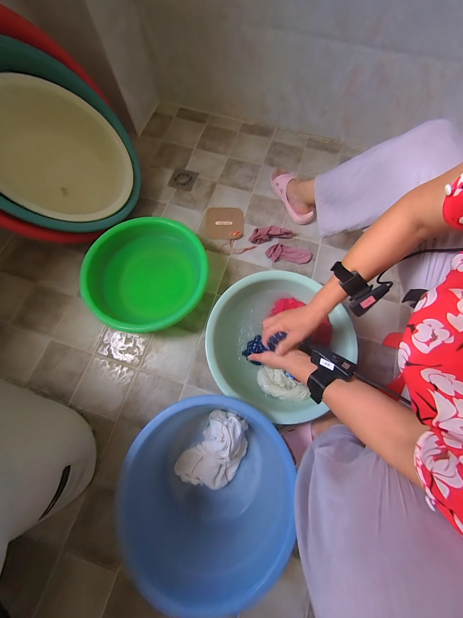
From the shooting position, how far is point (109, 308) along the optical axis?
0.666 m

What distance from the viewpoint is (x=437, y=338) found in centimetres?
26.9

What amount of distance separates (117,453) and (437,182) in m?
0.881

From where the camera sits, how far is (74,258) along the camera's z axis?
770mm

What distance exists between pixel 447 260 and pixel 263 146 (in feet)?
2.841

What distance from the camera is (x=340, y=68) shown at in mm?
697

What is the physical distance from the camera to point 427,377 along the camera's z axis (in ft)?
0.798

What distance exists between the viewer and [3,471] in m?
0.398

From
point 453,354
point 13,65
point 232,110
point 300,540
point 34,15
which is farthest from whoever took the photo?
point 232,110

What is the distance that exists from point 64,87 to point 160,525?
1211 mm

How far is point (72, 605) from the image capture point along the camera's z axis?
611mm

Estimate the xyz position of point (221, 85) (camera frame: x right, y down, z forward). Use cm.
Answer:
(-4.2, -92.5, 87.9)

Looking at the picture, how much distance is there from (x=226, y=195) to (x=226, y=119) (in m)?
0.413

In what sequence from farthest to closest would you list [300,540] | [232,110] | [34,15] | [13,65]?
[232,110]
[34,15]
[13,65]
[300,540]

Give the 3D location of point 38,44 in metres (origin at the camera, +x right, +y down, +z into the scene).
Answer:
(-0.513, -0.704, 0.569)

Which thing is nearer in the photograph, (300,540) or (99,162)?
(300,540)

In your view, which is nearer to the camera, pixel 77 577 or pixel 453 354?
pixel 453 354

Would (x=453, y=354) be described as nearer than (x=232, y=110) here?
Yes

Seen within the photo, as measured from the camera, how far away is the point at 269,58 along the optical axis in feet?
2.366

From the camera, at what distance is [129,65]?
0.809 metres

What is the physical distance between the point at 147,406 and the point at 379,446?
0.581m

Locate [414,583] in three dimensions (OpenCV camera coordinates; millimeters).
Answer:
(164, 245, 196)

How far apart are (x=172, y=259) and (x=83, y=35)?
785 millimetres
